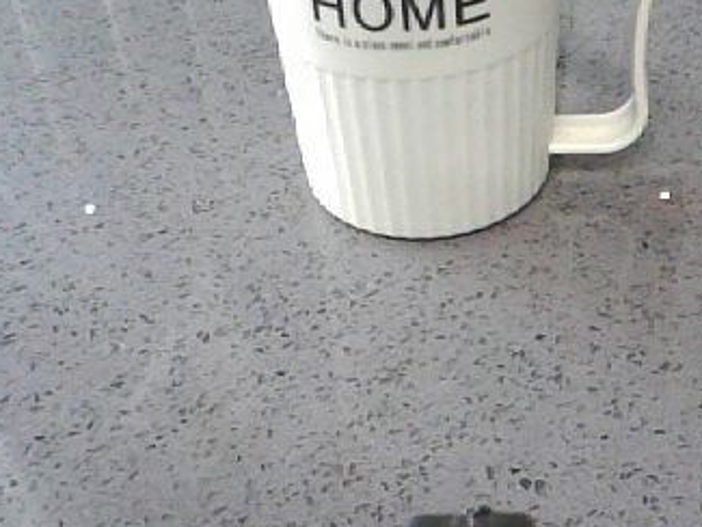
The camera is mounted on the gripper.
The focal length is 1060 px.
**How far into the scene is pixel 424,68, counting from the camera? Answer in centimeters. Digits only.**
27.7

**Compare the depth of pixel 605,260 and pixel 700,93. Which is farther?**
pixel 700,93

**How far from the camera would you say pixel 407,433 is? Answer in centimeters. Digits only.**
25.7

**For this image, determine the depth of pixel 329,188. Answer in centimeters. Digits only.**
31.9

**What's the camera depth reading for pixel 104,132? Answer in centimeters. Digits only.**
37.6

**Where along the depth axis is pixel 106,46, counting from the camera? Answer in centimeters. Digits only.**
41.8

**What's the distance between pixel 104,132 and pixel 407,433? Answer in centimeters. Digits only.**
17.4

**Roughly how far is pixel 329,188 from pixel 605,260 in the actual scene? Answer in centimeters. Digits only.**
8.4

